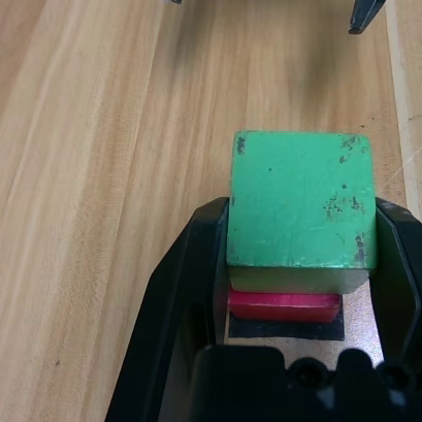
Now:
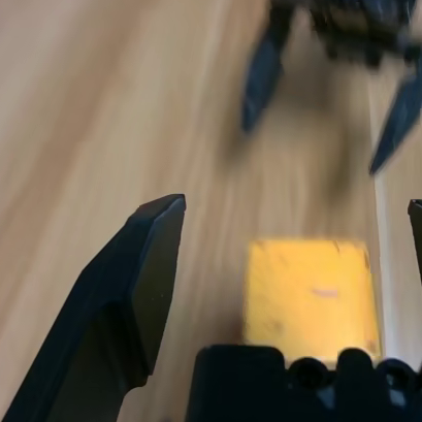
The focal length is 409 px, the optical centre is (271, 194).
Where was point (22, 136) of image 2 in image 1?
out of view
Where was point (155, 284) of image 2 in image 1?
on the gripper
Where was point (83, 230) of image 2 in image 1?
[31, 148]
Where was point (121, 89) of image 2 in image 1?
out of view
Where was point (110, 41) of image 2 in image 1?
out of view
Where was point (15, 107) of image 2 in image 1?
out of view
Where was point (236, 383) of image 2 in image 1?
on the gripper
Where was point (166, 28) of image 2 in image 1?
out of view
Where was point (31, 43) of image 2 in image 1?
out of view
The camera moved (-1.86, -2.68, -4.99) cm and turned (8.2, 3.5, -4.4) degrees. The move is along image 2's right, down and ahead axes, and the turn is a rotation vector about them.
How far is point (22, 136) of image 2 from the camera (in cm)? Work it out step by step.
Same point in image 1: out of view, so can't triangulate
Estimated depth ≈ 29.6 cm
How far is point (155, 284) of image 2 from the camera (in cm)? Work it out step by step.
Same point in image 1: it moves with the camera, so can't triangulate
Estimated depth ≈ 9.2 cm
